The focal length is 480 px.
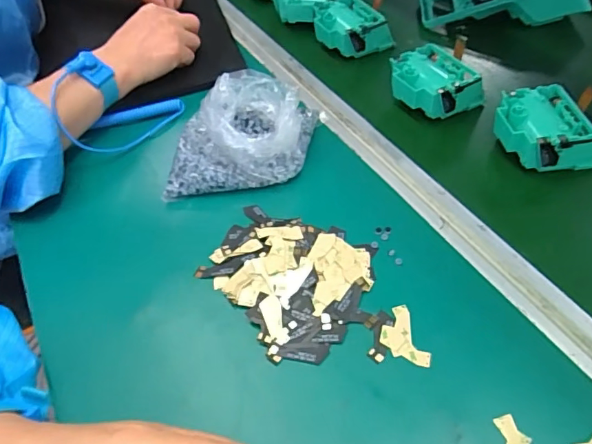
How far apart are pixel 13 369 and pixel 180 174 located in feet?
0.652

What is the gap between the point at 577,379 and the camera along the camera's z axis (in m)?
0.301

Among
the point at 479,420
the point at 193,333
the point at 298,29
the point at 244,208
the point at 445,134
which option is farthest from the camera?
the point at 298,29

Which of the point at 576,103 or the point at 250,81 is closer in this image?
the point at 576,103

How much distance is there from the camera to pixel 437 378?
0.308 meters

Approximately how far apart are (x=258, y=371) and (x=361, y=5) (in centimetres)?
46.0

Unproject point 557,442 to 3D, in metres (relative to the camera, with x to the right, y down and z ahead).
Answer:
(0.150, 0.127, 0.278)

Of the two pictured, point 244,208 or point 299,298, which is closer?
point 299,298

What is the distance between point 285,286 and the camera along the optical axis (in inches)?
13.84

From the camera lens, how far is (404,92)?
480 millimetres

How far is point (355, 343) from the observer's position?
328 millimetres

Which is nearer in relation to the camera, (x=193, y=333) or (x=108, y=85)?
(x=193, y=333)

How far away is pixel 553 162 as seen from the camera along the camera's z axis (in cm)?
41.2

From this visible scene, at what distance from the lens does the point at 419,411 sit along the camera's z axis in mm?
295

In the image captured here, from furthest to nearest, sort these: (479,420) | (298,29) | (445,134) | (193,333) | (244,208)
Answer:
(298,29) → (445,134) → (244,208) → (193,333) → (479,420)

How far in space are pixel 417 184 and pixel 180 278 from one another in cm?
21.6

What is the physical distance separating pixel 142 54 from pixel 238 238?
0.246 meters

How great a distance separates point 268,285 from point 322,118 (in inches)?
8.28

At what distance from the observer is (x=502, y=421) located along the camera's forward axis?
0.941 feet

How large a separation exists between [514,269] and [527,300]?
0.090 feet

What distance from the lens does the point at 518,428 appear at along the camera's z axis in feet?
0.929

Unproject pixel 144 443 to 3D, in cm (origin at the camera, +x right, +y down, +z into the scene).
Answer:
(-6.4, 9.3, 20.2)

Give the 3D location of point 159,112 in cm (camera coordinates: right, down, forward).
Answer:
(-14.5, -11.6, 51.2)
